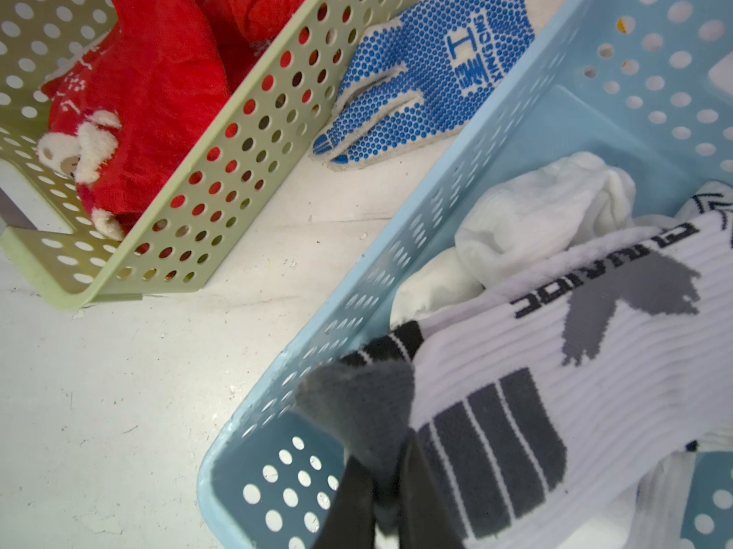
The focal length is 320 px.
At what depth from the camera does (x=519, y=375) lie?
112 mm

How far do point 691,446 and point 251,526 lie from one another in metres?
0.211

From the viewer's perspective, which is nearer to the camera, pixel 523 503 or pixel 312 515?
pixel 523 503

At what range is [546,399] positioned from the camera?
0.112 metres

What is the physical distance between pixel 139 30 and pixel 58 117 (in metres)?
0.068

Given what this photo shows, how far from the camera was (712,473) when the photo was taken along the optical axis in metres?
0.160

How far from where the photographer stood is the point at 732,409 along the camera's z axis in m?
0.128

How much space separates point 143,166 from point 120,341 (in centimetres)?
13.8

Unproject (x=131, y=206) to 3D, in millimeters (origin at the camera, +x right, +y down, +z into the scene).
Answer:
(-129, -35, 181)

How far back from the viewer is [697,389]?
12.4cm

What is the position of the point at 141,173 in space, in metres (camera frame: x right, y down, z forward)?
(-0.125, -0.053, 0.182)

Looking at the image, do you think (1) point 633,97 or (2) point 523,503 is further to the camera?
(1) point 633,97

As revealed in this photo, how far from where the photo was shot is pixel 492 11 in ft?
0.687

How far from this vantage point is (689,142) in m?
0.165

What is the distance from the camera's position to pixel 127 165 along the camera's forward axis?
0.182m

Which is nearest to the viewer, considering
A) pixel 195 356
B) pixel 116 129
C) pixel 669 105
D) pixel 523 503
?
pixel 523 503

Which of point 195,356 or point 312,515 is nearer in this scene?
point 312,515

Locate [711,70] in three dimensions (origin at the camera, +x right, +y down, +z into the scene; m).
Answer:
(0.159, -0.087, 0.134)

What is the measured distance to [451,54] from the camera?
0.214 metres

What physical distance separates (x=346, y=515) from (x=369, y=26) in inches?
9.18

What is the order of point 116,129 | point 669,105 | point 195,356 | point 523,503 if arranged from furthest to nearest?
point 195,356, point 116,129, point 669,105, point 523,503

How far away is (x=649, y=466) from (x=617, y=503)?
22mm

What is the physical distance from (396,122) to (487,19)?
0.307 ft
